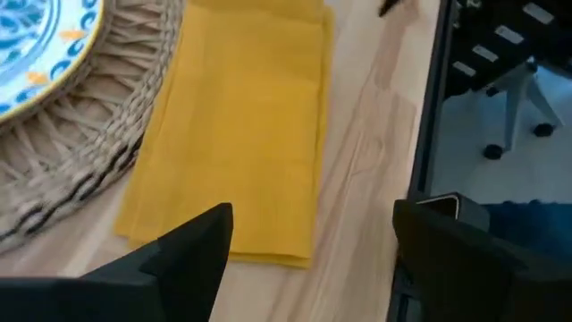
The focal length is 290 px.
> Q: lateral offset of the yellow napkin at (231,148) from the end effector's fingertips.
0.049 m to the left
> The plate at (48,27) - up or down from the gripper's centerline in the wrist image?
Up
> Given the gripper's current pointing direction, how far ahead of the fingertips is the yellow napkin?
0.091 m
> Relative to my gripper, is the plate on the left or the right?
Left
